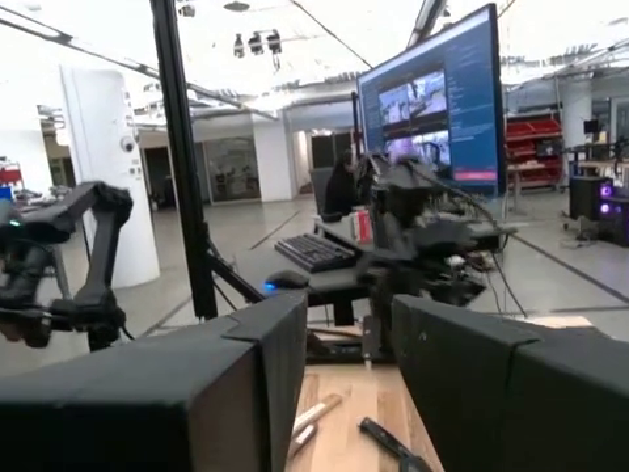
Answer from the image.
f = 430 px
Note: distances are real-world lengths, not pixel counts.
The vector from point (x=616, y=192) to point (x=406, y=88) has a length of 449.8 centimeters.
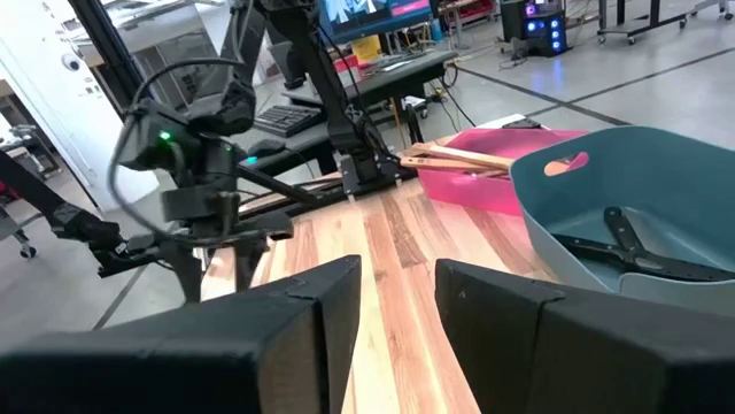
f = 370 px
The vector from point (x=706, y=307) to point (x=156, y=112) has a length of 52.8 centimeters.
